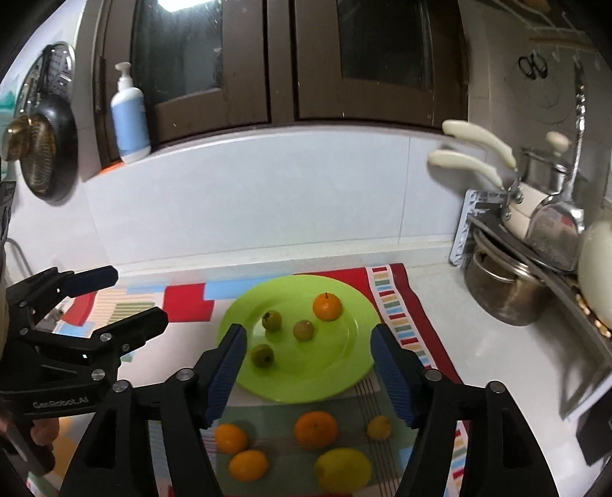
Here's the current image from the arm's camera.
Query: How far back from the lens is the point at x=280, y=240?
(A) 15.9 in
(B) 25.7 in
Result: A
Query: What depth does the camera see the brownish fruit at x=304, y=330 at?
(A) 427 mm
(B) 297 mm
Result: B
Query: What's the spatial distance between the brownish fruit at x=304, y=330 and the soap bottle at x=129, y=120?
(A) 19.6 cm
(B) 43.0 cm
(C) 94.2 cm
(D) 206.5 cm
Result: B
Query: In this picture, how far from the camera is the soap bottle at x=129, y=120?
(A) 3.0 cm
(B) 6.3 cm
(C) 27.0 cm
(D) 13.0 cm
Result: C
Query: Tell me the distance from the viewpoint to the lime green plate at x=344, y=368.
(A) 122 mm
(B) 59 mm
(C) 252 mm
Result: C
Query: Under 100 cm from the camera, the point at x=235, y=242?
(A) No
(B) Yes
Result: B
